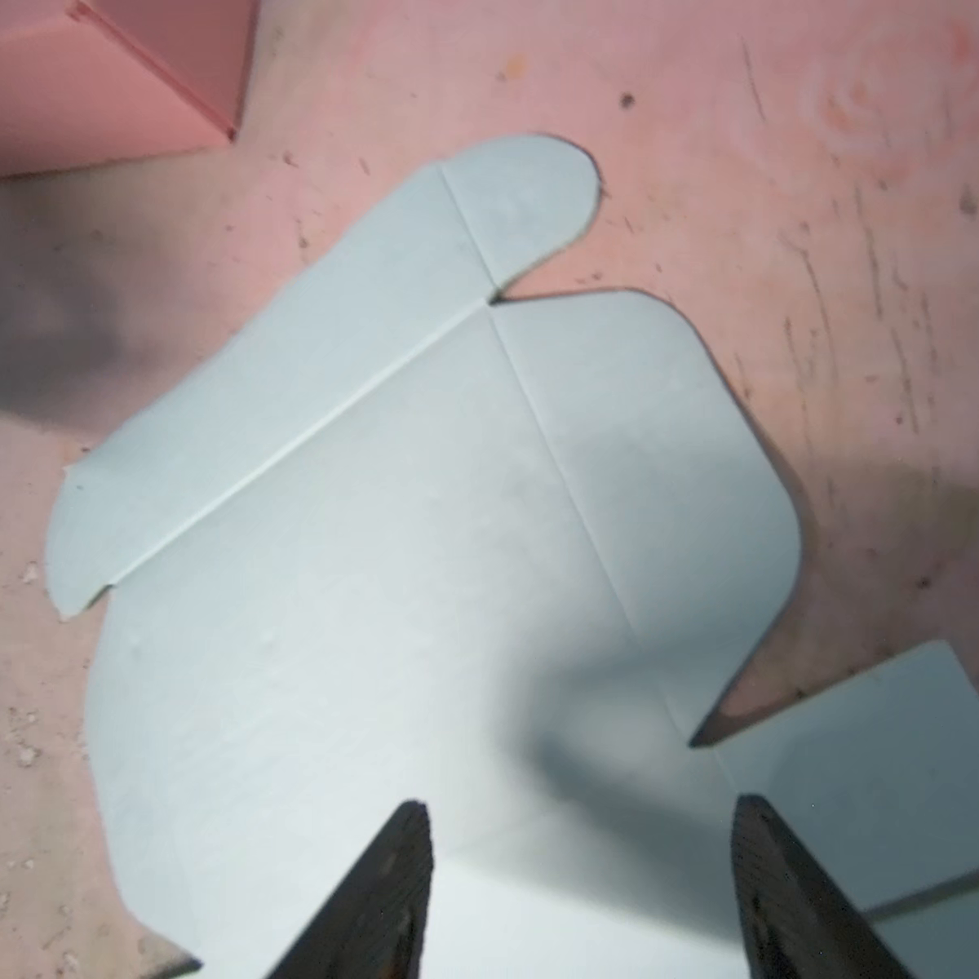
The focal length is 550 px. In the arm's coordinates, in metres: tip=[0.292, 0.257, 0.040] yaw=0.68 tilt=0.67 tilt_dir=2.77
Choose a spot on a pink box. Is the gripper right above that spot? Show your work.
Pink box: at (2, 86)
Spot straight below the gripper: (610, 777)
Error right in the picture: about -0.170 m
Error up in the picture: about 0.171 m
Picture right, in the arm's axes = (cos(yaw), sin(yaw)) = (cos(0.68), sin(0.68)) = (0.778, 0.629)
Picture up, in the arm's axes = (-sin(yaw), cos(yaw)) = (-0.629, 0.778)
Move = error right * picture right + error up * picture up = -0.170 * (0.778, 0.629) + 0.171 * (-0.629, 0.778) = (-0.240, 0.026) m
Target = tip + move = (0.292, 0.257) + (-0.240, 0.026) = (0.052, 0.283) m
Distance to move = sqrt((-0.240)^2 + 0.026^2) = 0.241 m
Lined up (within 0.02 m)? 0.241 >= 0.02, so no
